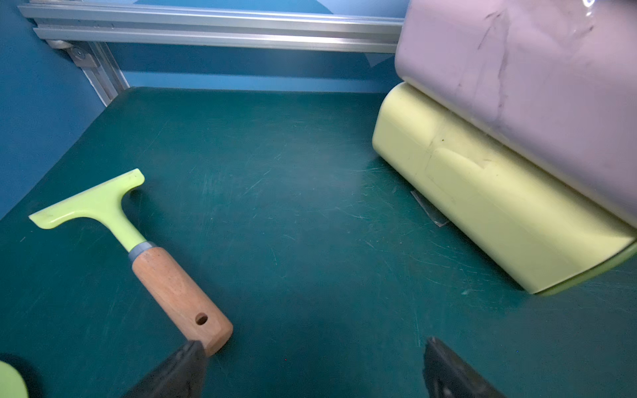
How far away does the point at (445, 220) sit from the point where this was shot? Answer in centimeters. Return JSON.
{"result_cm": 21}
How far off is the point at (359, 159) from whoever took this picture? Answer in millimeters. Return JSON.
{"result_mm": 261}
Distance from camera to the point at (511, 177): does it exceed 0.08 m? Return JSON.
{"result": true}
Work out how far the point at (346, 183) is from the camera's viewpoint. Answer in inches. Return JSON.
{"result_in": 9}
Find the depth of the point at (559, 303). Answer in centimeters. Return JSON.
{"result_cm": 17}
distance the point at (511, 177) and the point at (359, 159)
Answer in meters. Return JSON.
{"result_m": 0.14}
